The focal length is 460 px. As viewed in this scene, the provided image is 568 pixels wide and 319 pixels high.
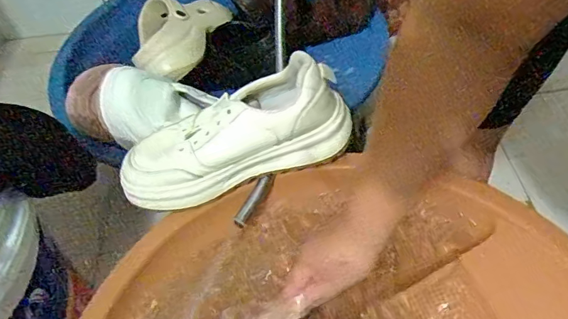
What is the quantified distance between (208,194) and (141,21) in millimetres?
403

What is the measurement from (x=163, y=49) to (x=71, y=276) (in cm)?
33.8

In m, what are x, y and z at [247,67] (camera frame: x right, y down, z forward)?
(-0.058, -0.144, 0.724)

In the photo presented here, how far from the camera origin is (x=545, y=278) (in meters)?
0.418

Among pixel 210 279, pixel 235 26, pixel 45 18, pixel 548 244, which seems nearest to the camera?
pixel 548 244

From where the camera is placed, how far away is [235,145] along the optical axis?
0.446 meters

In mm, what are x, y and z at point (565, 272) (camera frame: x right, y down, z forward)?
(250, 101, 411)

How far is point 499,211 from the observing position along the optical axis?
1.501ft

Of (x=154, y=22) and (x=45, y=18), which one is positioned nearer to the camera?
(x=154, y=22)

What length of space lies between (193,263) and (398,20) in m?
0.620

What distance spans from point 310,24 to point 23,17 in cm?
67.6

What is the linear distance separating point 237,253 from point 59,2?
2.773ft

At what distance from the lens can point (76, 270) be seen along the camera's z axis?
46.3 centimetres

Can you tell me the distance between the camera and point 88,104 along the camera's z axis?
559mm

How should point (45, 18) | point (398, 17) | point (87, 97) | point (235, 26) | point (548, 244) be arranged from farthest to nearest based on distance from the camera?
point (45, 18), point (398, 17), point (235, 26), point (87, 97), point (548, 244)

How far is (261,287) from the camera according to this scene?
48.1 centimetres

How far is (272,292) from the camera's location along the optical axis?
480mm

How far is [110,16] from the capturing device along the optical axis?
2.655 feet

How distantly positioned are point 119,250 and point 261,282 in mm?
152

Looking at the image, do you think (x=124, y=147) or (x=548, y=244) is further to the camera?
(x=124, y=147)

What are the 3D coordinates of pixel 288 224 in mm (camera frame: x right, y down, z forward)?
(5, 73, 519)

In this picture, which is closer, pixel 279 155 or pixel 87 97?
pixel 279 155

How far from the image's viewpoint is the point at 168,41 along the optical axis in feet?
2.189
